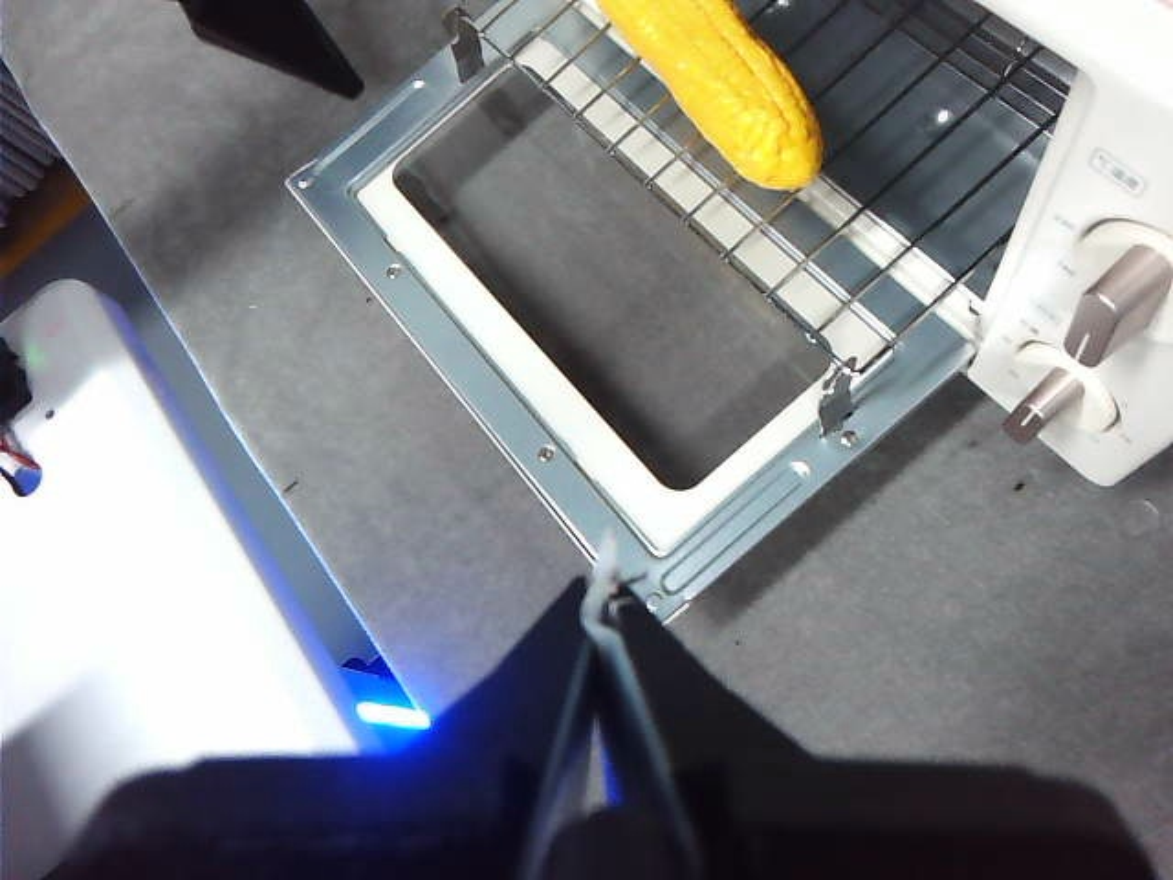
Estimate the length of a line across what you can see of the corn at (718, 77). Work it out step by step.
Actual size ≈ 3.7 cm
Edges: (681, 109), (762, 41)
Size in pixels = √((762 - 681)² + (109 - 41)²) = 106 px
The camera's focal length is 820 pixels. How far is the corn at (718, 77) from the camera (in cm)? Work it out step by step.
Depth = focal length · actual size / size in pixels = 820 · 3.7 / 106 = 28.6 cm
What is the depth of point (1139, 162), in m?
0.172
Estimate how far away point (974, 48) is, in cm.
38.3
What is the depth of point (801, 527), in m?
0.354
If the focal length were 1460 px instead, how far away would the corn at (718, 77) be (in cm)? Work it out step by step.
Depth = focal length · actual size / size in pixels = 1460 · 3.7 / 106 = 51.0 cm
